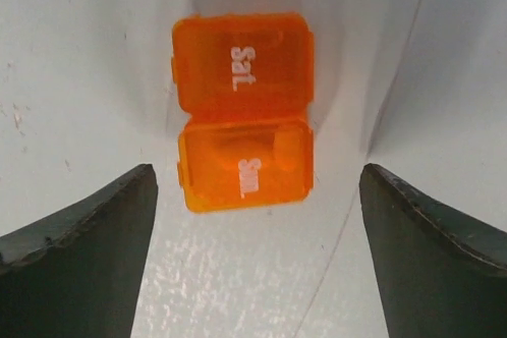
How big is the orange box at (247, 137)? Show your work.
Real size ~ 5.7 cm
Endpoints: (240, 16), (251, 206)
Apparent size = sqrt((251 - 240)**2 + (206 - 16)**2) = 190 px
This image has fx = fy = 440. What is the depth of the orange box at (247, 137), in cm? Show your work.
Distance from the camera = focal length * real size / apparent size = 440 * 5.7 / 190 = 13.2 cm
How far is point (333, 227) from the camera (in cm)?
16.7
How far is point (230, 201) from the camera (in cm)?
13.3
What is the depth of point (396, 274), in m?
0.111
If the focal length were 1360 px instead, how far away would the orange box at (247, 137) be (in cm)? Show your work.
Distance from the camera = focal length * real size / apparent size = 1360 * 5.7 / 190 = 40.8 cm
